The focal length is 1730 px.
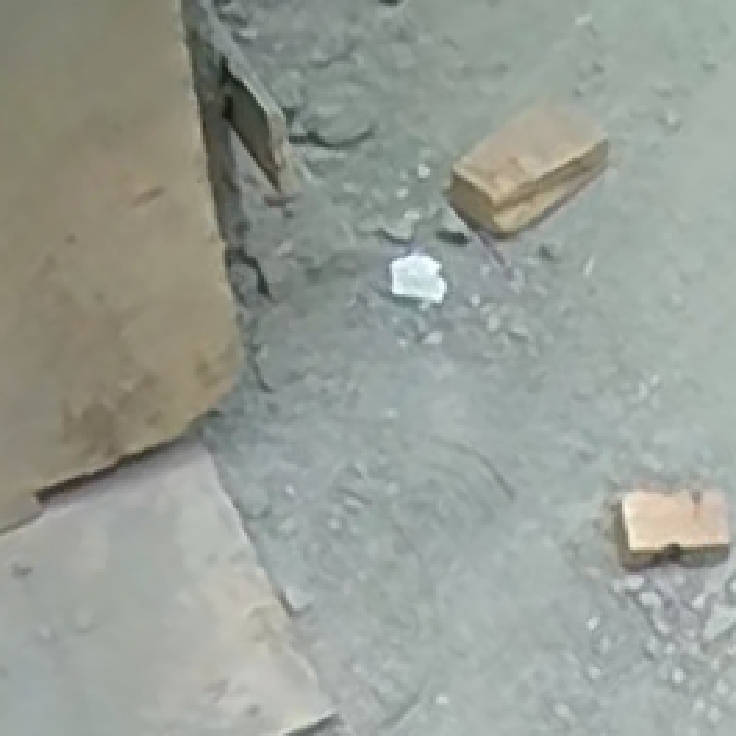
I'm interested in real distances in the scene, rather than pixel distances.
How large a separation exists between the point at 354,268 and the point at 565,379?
13.3cm

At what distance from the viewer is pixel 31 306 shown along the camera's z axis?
762mm

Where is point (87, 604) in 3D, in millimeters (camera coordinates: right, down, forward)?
(-133, 112, 826)

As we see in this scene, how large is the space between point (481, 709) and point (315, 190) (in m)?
0.33

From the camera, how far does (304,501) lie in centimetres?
87.6

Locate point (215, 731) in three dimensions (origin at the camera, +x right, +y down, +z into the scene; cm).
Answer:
(-6.9, 16.5, 78.9)

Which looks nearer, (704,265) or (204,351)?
(204,351)

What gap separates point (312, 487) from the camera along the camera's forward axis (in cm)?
88.0

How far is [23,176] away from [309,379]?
0.25m

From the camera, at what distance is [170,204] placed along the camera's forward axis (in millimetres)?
753

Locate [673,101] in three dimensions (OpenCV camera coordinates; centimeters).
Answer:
(18.7, -16.4, 105.1)

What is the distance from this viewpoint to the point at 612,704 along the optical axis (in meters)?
0.80

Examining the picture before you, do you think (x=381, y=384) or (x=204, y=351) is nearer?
(x=204, y=351)

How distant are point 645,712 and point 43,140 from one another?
372 millimetres

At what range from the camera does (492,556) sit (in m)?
0.85

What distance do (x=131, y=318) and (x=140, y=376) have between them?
36 mm

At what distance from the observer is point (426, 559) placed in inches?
33.66

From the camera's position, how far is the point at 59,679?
80.7 cm

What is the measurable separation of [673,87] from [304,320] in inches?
11.65

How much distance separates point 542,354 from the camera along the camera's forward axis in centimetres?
93.0
